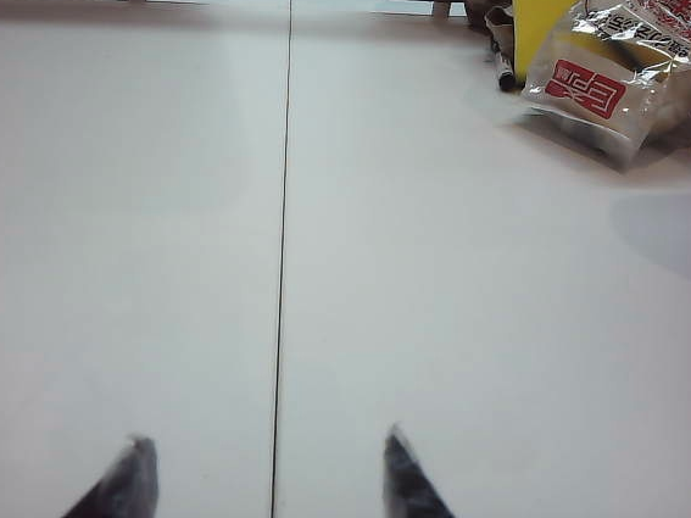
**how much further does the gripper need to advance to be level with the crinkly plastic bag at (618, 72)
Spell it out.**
Thirty-seven centimetres

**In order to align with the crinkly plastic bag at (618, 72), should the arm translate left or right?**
Right

